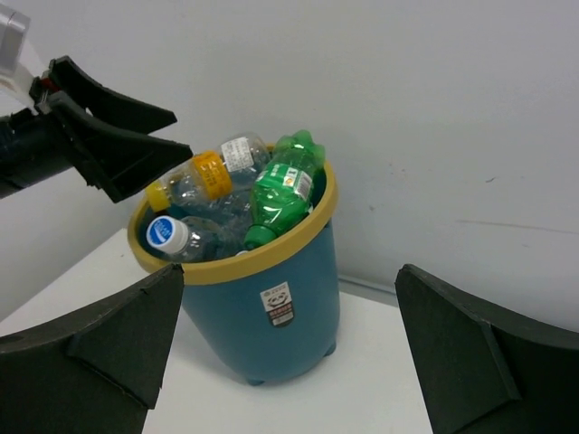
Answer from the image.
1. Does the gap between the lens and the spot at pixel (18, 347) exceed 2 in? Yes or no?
Yes
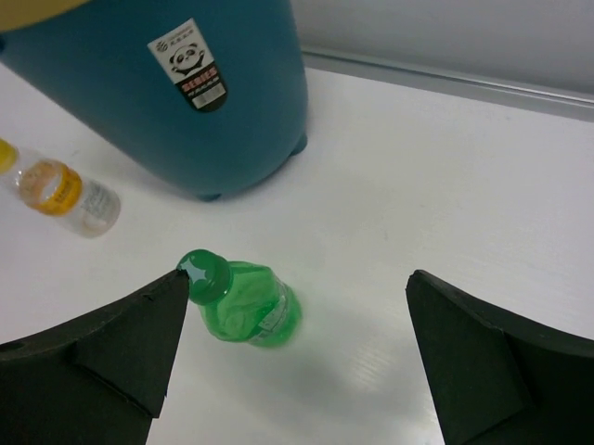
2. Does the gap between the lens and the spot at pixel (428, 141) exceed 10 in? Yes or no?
Yes
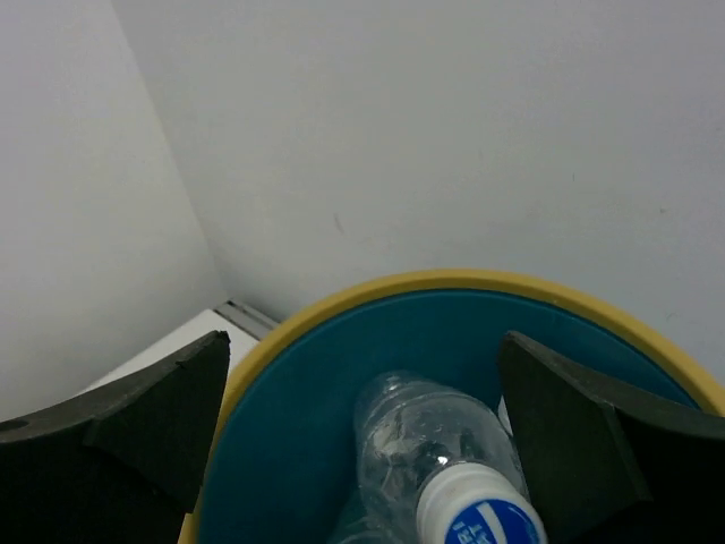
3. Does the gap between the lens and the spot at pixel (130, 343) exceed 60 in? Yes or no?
No
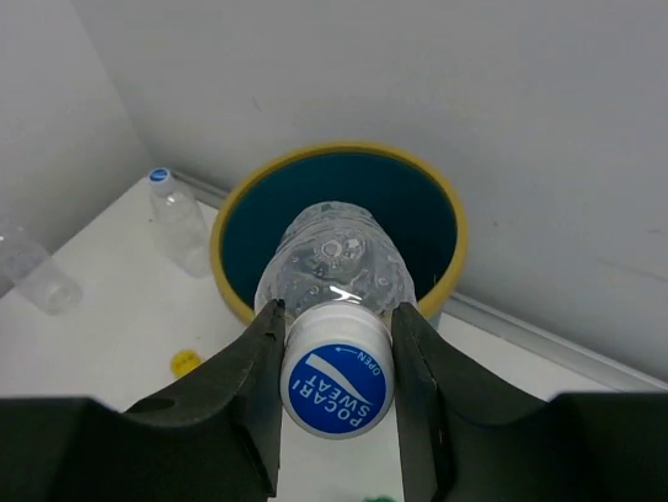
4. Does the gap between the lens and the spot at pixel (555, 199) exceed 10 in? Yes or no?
Yes
